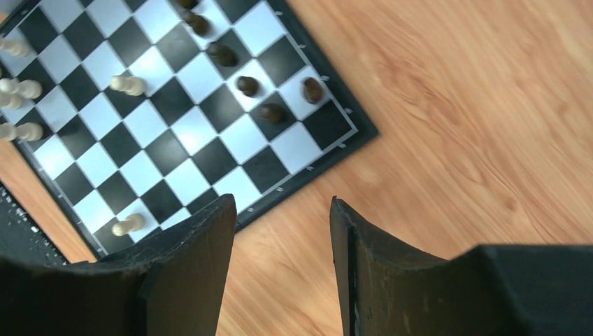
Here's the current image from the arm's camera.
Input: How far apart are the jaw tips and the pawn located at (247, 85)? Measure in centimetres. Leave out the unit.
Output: 12
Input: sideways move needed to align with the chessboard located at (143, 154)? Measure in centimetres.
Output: left: 13
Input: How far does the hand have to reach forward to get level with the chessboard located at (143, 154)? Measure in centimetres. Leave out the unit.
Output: 10
